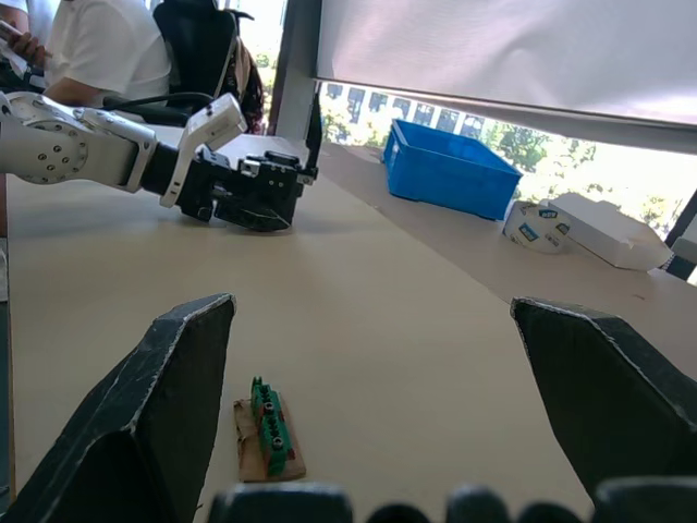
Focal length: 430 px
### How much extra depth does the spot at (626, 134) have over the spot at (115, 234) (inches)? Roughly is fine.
around 19 inches

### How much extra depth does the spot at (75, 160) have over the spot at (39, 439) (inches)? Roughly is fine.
around 6 inches

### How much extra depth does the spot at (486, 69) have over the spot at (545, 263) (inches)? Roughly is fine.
around 18 inches

